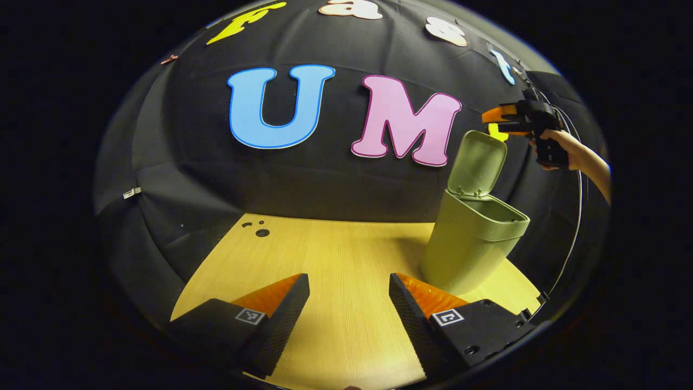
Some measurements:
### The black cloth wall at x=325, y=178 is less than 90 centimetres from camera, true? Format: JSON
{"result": true}

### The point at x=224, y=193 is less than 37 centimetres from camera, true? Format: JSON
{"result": false}

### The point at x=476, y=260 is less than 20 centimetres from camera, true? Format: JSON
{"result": false}

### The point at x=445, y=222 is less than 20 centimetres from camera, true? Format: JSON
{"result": false}

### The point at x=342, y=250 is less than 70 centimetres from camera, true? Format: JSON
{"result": true}

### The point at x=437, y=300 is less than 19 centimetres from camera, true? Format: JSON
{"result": true}

